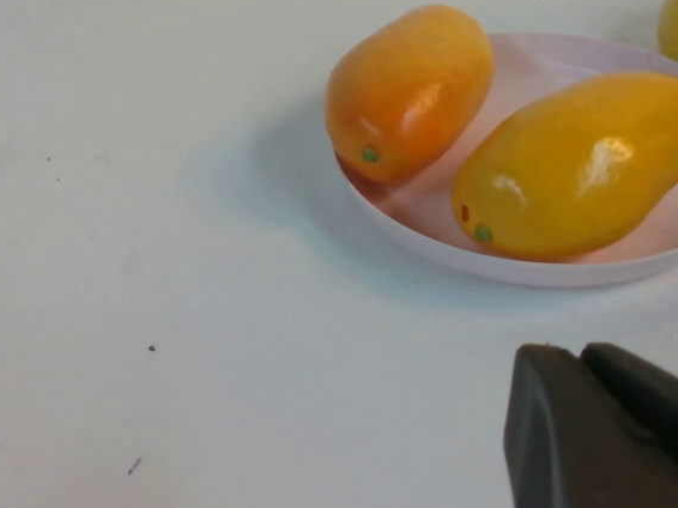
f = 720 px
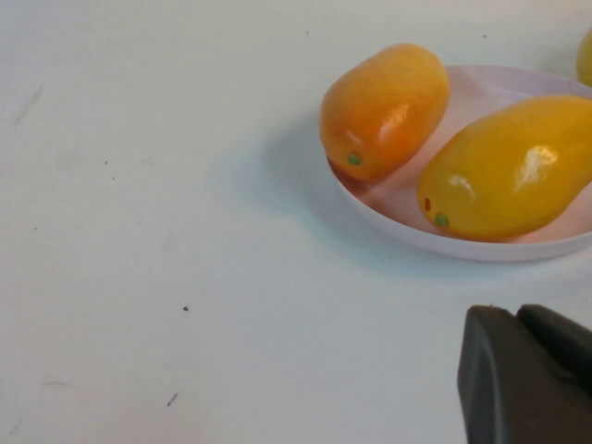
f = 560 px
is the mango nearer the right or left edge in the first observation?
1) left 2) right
2
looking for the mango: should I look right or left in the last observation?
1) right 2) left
1
